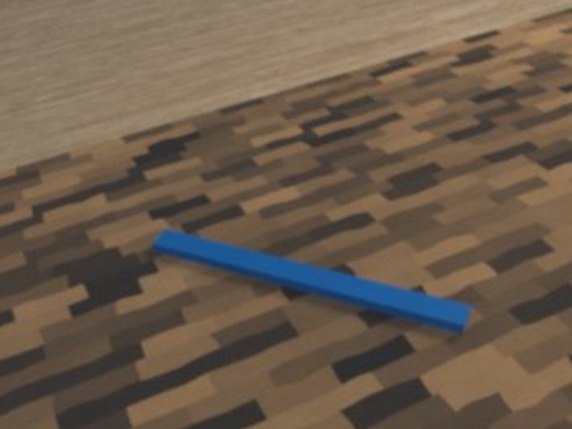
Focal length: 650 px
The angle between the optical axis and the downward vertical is 53 deg.
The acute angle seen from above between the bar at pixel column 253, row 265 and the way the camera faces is 62 deg.
